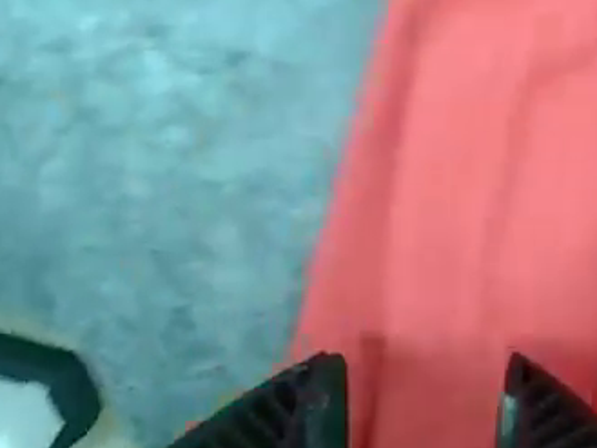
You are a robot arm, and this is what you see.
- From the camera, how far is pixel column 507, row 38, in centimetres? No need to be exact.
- Its depth is about 12cm.
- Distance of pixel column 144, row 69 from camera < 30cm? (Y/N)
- Y
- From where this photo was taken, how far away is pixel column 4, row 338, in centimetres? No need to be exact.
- The depth is 15cm.
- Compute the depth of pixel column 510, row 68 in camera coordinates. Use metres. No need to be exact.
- 0.12m.
